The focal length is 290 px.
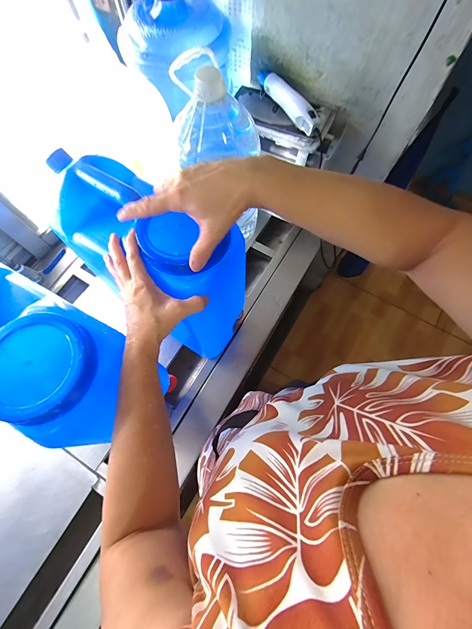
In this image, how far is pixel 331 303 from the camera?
5.413ft

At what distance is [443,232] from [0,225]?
3.110 ft

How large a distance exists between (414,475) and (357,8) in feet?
2.566

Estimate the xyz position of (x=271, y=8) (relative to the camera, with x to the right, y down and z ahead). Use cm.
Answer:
(7.6, -65.9, 61.5)

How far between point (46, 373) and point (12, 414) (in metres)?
0.048

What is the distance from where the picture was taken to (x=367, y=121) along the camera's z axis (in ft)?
2.329

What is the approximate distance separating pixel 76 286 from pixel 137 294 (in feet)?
2.046

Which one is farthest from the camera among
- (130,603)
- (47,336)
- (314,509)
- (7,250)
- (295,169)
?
(7,250)

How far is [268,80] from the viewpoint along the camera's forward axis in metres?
0.695

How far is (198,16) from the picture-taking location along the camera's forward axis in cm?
64.6

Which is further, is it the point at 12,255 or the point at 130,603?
the point at 12,255

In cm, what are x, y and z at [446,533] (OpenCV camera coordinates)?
(10.3, 10.7, 14.0)

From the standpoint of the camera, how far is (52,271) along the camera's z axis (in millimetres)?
860

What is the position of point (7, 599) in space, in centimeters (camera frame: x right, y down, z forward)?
(-47.0, 58.6, 58.7)

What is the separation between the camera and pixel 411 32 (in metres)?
0.526

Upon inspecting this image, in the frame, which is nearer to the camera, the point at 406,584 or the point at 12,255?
the point at 406,584

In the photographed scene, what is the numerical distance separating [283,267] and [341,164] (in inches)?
12.95

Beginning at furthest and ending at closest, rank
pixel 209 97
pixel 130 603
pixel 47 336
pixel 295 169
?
pixel 209 97
pixel 47 336
pixel 295 169
pixel 130 603

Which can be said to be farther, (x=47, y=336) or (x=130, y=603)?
(x=47, y=336)

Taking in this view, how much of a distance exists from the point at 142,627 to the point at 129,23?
983 millimetres

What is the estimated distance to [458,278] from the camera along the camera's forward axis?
0.264m

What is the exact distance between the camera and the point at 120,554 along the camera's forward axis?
0.245m

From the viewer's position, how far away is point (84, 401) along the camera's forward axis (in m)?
0.340
